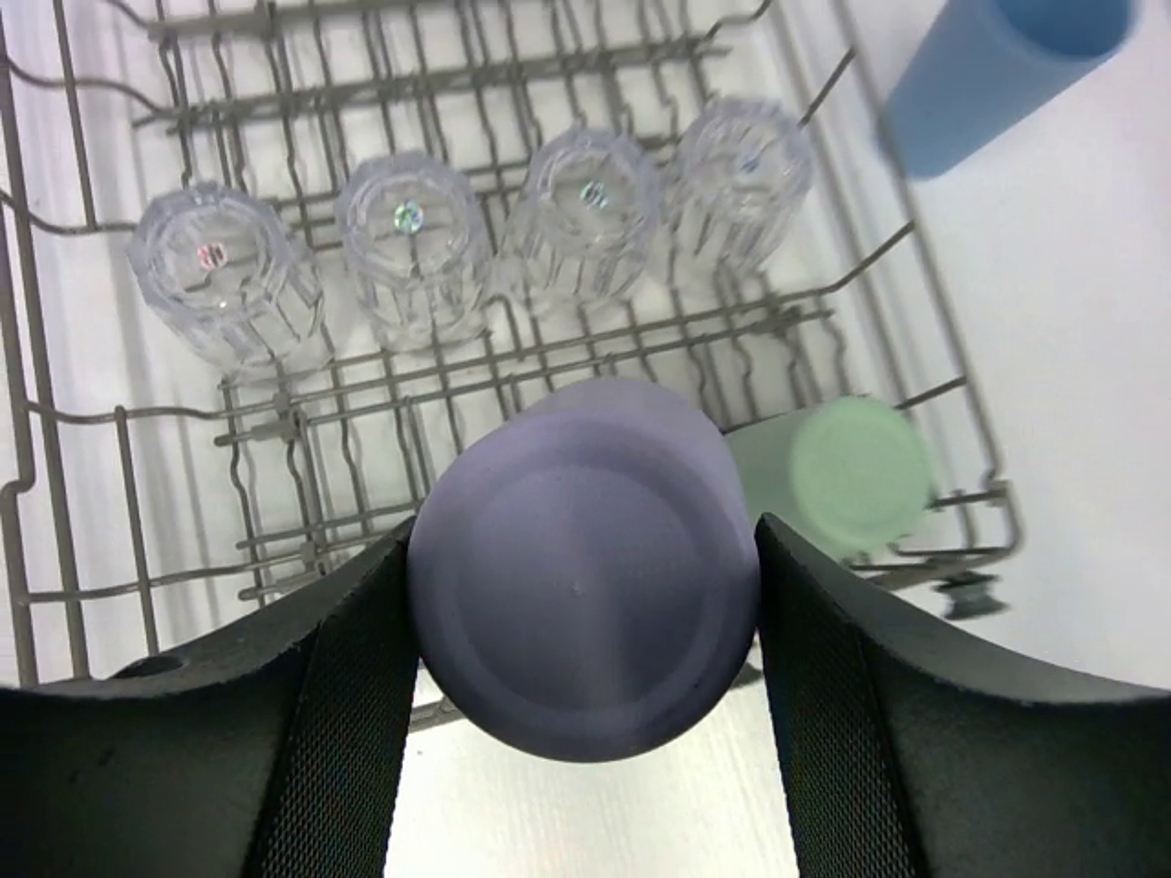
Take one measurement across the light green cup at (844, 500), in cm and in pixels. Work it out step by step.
True span ≈ 5.8 cm
Edge pixels: (815, 408), (860, 551)
Span in the image = √((860 − 815)² + (551 − 408)²) = 150 px
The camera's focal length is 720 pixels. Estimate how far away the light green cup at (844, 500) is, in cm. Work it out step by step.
Depth = focal length × true span / span in the image = 720 × 5.8 / 150 = 27.8 cm
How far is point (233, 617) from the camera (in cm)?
37.1
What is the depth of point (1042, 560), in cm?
43.2
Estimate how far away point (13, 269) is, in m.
0.389
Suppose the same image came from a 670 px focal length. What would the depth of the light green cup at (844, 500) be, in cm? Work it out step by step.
Depth = focal length × true span / span in the image = 670 × 5.8 / 150 = 25.9 cm
